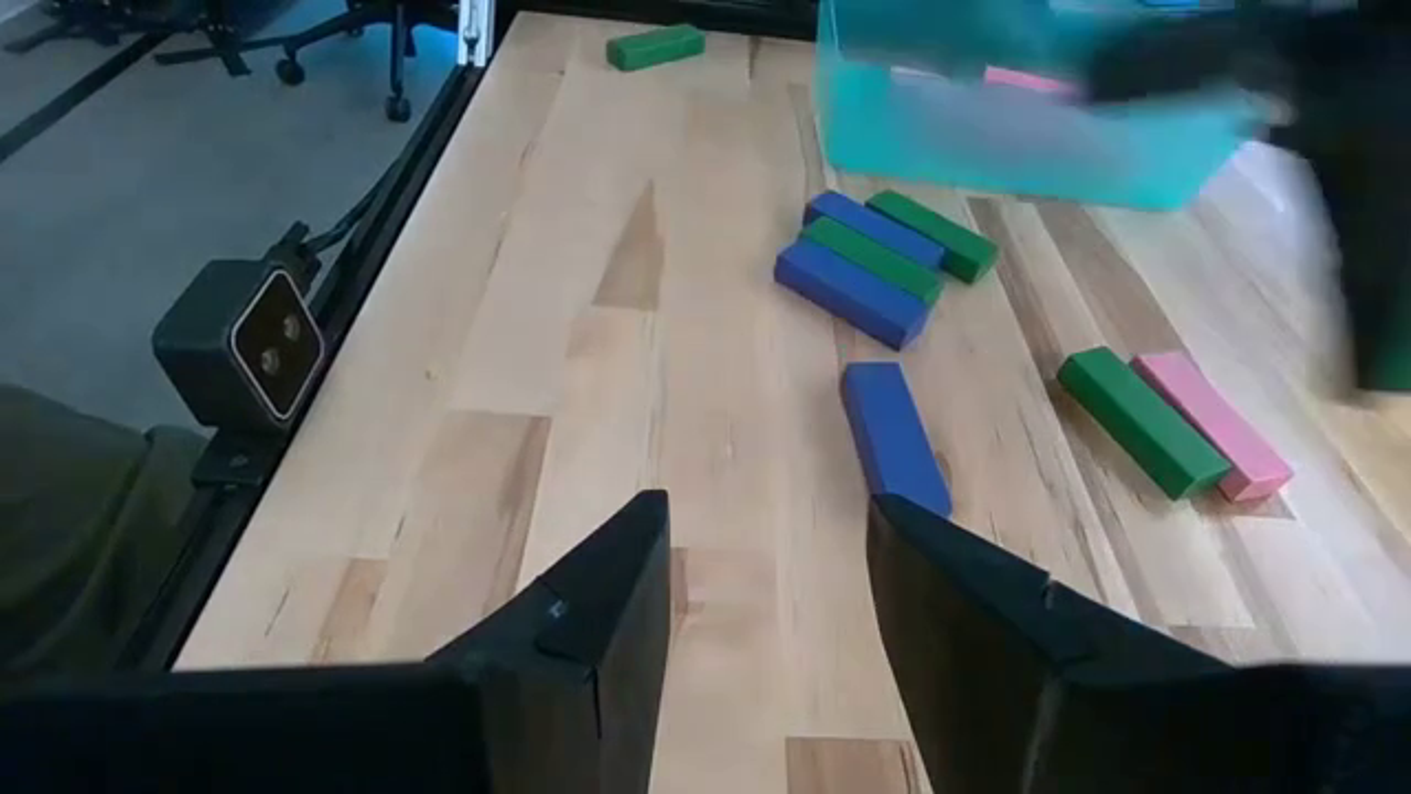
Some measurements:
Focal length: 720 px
If this photo were flipped upside down, would the green block at pixel (x=1129, y=409) appear above the blue-purple block at pixel (x=830, y=206)?
yes
Scanning the photo from top to bottom, do you reach the blue-purple block at pixel (x=830, y=206) before the green block at pixel (x=1129, y=409)?
yes
Is it false or true that the blue-purple block at pixel (x=830, y=206) lies on the side of the green block at pixel (x=1129, y=409) opposite the right?
true
If you subtract the horizontal image position of the green block at pixel (x=1129, y=409) from that of the blue-purple block at pixel (x=830, y=206), measured from the left edge, is the result positive?
no
